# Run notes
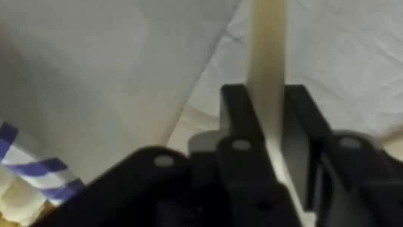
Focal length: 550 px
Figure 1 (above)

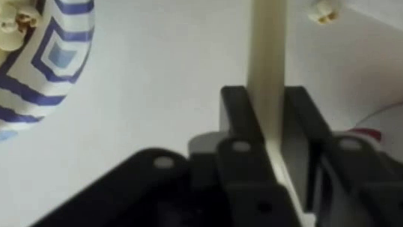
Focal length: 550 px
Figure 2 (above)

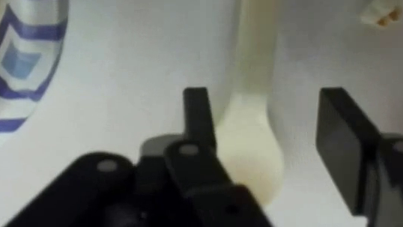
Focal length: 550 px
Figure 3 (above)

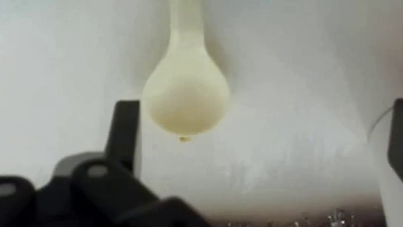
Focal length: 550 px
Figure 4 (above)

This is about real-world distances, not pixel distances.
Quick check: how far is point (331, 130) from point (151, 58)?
The 3D distance between point (331, 130) and point (151, 58) comes to 0.094 m.
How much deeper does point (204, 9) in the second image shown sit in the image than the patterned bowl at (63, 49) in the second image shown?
The range offset of point (204, 9) in the second image shown beyond the patterned bowl at (63, 49) in the second image shown is 0.031 m.
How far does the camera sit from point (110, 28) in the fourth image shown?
In camera coordinates, point (110, 28) in the fourth image shown has a depth of 0.204 m.
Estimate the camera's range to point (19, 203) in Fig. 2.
The estimated depth of point (19, 203) in Fig. 2 from the camera is 0.313 m.
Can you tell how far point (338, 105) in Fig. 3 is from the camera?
Measured from the camera, point (338, 105) in Fig. 3 is 0.158 m away.
